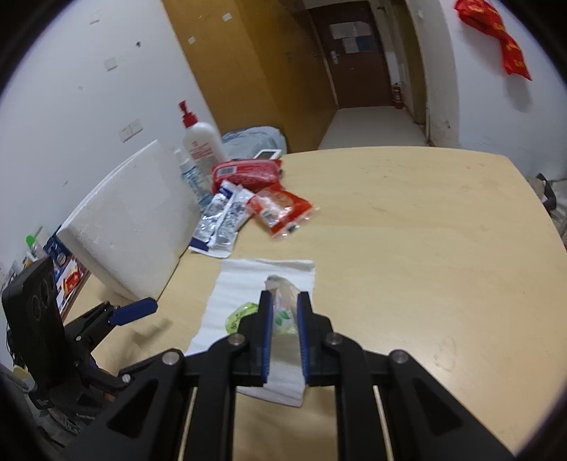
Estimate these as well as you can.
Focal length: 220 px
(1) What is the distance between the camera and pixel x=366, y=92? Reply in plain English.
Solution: Depth: 289.2 centimeters.
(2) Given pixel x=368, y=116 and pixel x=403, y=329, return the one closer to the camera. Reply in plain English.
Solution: Pixel x=403, y=329 is nearer the lens.
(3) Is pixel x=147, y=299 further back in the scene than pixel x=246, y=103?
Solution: No.
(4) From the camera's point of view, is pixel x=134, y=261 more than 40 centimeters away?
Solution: No.
